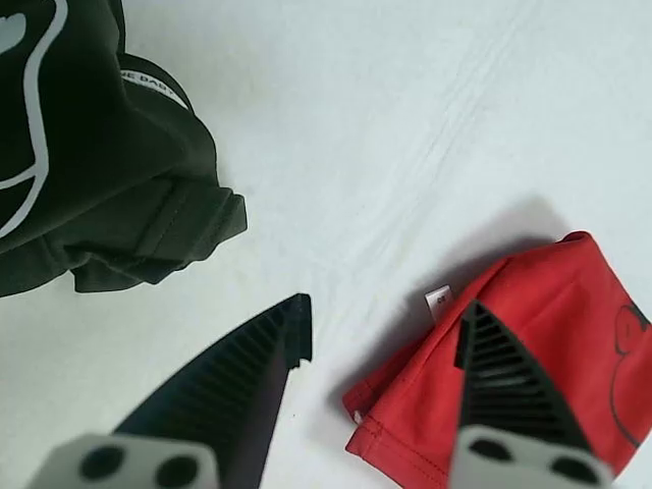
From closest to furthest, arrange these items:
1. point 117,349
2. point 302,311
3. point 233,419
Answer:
point 233,419 < point 302,311 < point 117,349

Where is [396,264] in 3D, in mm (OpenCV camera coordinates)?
(40, 14, 245)

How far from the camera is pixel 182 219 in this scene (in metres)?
0.166

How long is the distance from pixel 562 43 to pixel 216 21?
6.95 inches

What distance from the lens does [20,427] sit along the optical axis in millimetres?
221

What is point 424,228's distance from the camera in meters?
0.245

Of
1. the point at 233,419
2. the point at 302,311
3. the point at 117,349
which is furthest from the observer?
the point at 117,349

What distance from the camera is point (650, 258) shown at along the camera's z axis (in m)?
0.279

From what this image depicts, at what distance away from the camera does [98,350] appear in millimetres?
222

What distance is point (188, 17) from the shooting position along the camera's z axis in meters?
0.205

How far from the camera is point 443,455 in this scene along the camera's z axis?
24.5 centimetres

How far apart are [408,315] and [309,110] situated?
0.119 meters

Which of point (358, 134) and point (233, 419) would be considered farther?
point (358, 134)

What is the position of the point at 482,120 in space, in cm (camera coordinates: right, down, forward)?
(8.4, -6.1, 24.1)

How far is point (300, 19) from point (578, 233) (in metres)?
0.176

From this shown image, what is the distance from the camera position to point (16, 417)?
22.0 centimetres

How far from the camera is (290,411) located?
24.6cm

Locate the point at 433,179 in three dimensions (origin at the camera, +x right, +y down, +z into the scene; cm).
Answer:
(5.9, -3.0, 24.1)

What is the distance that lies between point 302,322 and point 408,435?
145 millimetres

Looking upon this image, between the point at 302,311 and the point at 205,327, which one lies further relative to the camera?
the point at 205,327

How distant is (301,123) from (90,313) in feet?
0.439

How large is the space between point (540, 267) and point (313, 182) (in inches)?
4.76
